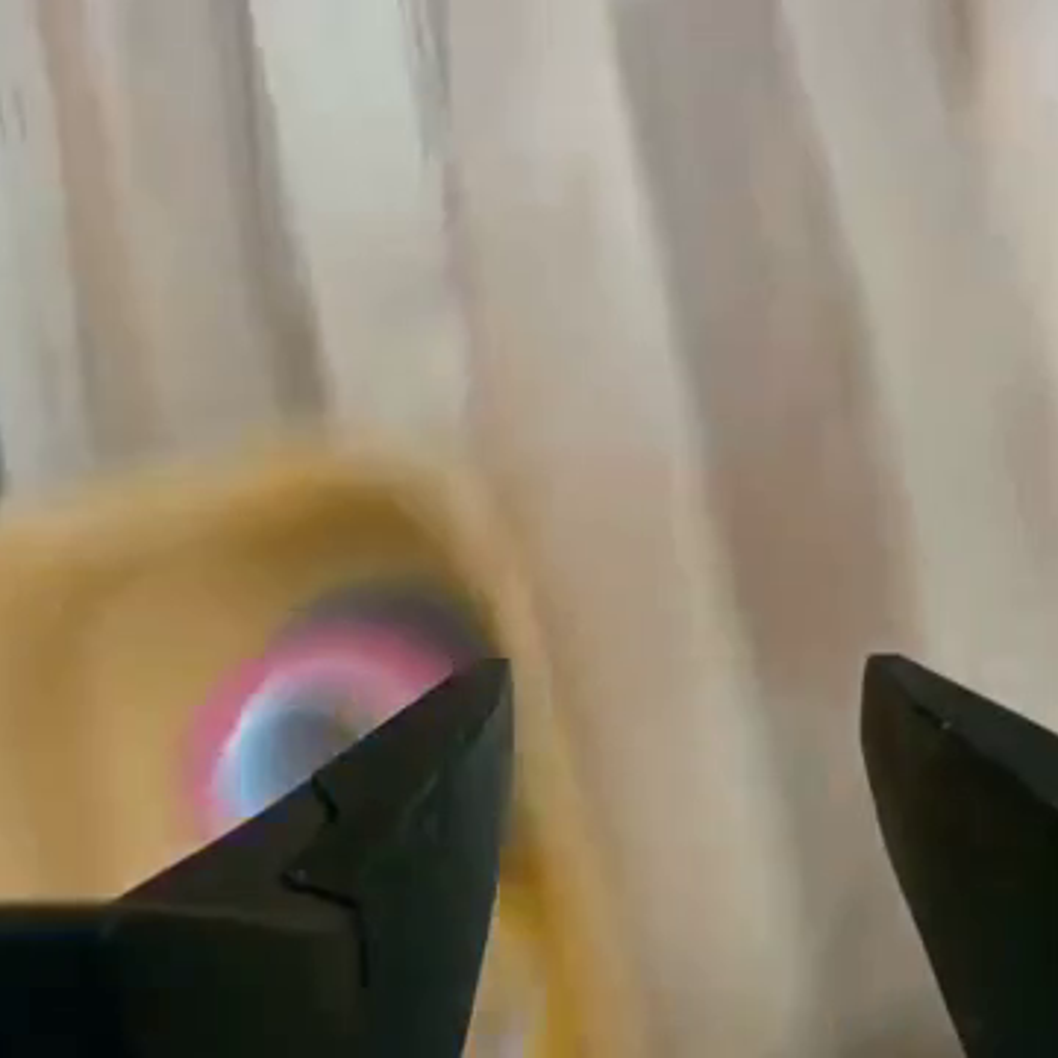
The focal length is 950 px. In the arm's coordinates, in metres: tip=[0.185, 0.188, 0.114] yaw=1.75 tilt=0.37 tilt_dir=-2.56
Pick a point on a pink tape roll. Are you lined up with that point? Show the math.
Pink tape roll: pixel (315, 721)
Spot straight below the gripper: (730, 592)
Offset right in the picture ≈ -0.081 m
Offset up in the picture ≈ -0.022 m
Picture right, in the arm's axes = (cos(yaw), sin(yaw)) = (cos(1.75), sin(1.75)) = (-0.178, 0.984)
Picture up, in the arm's axes = (-sin(yaw), cos(yaw)) = (-0.984, -0.178)
Move = offset right * picture right + offset up * picture up = -0.081 * (-0.178, 0.984) + (-0.022) * (-0.984, -0.178) = (0.036, -0.076) m
New position = tip + move = (0.185, 0.188) + (0.036, -0.076) = (0.221, 0.112) m
Distance to move = sqrt(0.036^2 + (-0.076)^2) = 0.084 m
Lined up (within 0.02 m)? 0.084 >= 0.02, so no
